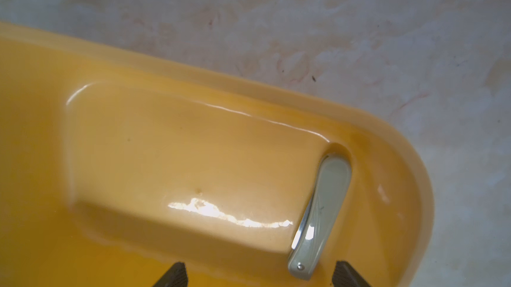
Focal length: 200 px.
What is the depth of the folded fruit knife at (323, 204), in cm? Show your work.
Actual span ≈ 9.9 cm
Edges: (298, 278), (342, 150)
Span in the image = sqrt((342 - 298)^2 + (278 - 150)^2) = 135 px
Depth = focal length * actual span / span in the image = 200 * 9.9 / 135 = 14.7 cm
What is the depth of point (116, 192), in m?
0.16
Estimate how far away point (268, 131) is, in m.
0.14
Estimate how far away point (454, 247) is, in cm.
15.3
